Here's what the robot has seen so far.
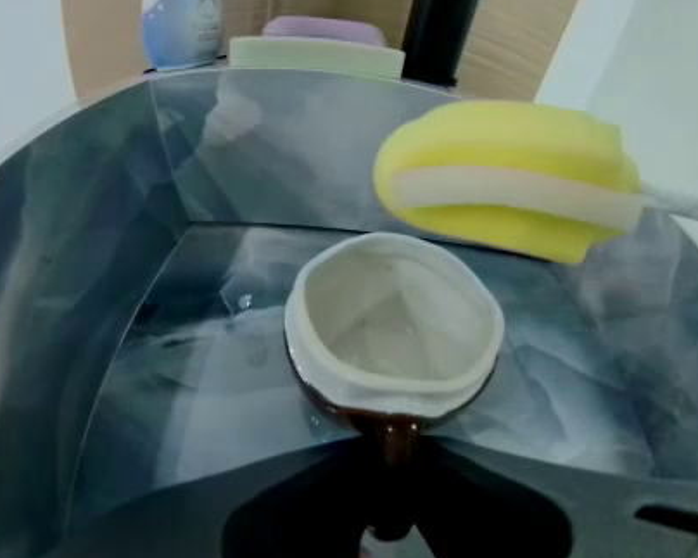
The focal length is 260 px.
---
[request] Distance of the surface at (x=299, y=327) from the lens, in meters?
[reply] approx. 0.107 m
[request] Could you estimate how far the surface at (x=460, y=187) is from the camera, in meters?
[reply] approx. 0.068 m
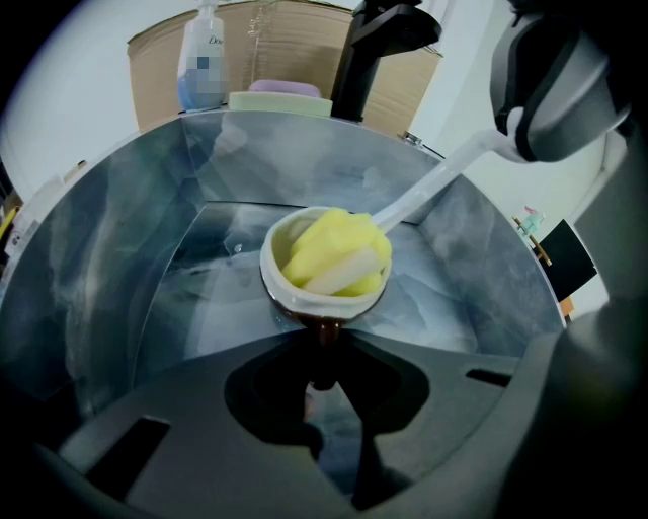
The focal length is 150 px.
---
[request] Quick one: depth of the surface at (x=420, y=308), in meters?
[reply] approx. 0.167 m
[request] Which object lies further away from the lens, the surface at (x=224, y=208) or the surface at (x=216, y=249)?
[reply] the surface at (x=224, y=208)
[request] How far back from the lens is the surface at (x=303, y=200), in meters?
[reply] approx. 0.227 m
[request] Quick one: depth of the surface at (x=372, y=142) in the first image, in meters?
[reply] approx. 0.187 m
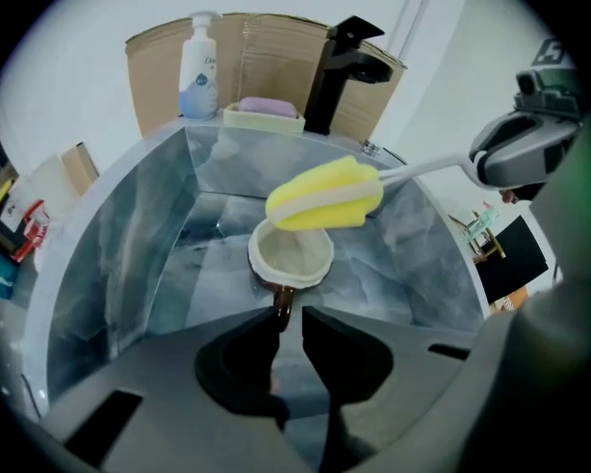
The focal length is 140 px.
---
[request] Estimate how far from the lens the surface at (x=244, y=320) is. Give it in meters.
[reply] approx. 0.074 m
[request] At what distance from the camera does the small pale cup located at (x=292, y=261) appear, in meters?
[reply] approx. 0.168 m
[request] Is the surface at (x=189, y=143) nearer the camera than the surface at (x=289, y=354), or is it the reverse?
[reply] the surface at (x=289, y=354)
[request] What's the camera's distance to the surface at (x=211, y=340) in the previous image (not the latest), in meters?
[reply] approx. 0.108 m
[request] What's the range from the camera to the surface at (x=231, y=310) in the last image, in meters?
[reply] approx. 0.158 m
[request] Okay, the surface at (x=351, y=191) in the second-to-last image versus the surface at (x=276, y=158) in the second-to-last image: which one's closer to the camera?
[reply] the surface at (x=276, y=158) in the second-to-last image
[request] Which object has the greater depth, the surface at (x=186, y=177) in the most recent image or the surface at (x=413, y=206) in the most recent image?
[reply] the surface at (x=413, y=206) in the most recent image
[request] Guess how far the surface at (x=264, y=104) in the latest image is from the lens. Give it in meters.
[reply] approx. 0.171 m
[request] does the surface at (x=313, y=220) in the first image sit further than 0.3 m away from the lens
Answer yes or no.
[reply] no
